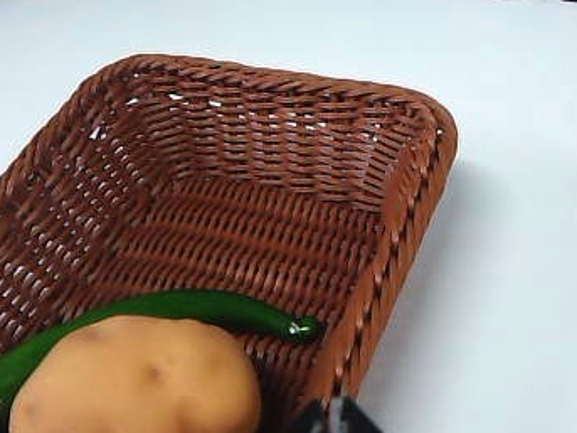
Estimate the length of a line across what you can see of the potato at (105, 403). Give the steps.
Actual size ≈ 8.5 cm
Edges: (15, 399), (259, 411)
Apparent size = √((259 − 15)² + (411 − 399)²) = 244 px
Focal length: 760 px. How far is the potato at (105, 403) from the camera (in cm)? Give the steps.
Distance = focal length × actual size / apparent size = 760 × 8.5 / 244 = 26.5 cm
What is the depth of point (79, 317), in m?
0.31
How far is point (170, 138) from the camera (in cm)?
39.8
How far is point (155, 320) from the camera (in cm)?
28.4
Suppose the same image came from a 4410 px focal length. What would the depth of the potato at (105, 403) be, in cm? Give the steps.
Distance = focal length × actual size / apparent size = 4410 × 8.5 / 244 = 153.6 cm
